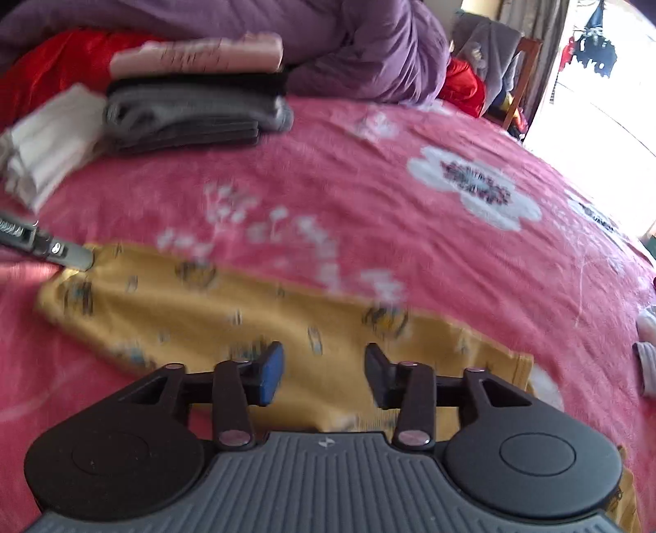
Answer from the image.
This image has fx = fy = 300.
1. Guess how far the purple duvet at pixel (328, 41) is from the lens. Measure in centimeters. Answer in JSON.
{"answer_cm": 51}
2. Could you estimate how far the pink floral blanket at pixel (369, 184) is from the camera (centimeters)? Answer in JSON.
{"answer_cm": 33}
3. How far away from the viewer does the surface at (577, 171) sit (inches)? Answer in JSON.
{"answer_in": 85}
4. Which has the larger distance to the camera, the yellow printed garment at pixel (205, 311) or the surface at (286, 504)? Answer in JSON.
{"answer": "yellow printed garment at pixel (205, 311)"}
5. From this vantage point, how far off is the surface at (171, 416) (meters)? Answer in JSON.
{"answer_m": 0.06}
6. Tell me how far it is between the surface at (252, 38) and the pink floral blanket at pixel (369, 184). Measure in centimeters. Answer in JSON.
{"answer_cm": 30}
